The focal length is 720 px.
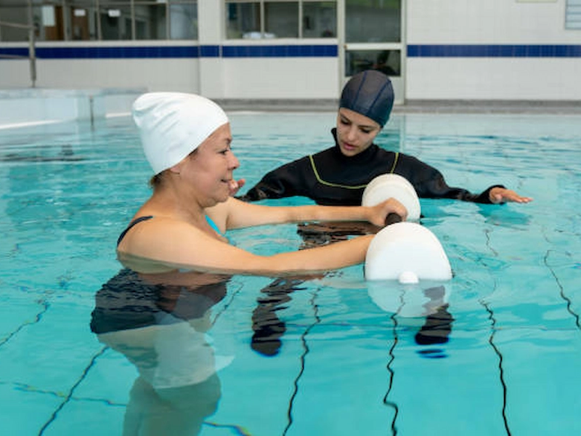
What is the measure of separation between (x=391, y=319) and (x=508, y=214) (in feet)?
8.43

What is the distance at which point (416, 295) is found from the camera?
2.66 meters

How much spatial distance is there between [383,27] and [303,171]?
46.8ft

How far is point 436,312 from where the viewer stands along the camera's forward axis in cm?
258

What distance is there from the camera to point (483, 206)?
17.0 ft

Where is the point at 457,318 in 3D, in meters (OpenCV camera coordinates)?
(0.59, 0.36, 2.57)

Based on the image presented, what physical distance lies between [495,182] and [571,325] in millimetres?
4109

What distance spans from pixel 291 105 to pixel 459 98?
423 centimetres

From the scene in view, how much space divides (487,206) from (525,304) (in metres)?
2.44

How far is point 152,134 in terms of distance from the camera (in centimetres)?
265

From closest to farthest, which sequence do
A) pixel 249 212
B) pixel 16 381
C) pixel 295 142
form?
pixel 16 381, pixel 249 212, pixel 295 142

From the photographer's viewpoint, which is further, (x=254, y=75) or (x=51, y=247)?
(x=254, y=75)

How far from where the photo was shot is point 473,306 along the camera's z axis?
2.73m

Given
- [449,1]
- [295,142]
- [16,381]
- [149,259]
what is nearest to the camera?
[16,381]

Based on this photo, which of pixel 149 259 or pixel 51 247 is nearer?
pixel 149 259

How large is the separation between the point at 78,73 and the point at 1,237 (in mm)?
16627

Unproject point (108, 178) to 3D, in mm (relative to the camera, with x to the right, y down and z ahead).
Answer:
(-1690, -368, 6677)

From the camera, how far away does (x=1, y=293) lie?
3057 millimetres

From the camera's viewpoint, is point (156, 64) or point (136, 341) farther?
point (156, 64)

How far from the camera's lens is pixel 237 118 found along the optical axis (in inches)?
560

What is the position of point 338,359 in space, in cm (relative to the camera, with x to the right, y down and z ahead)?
(15, 44, 227)

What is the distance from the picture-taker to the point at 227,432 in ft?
6.03

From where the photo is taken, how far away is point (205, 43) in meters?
18.7
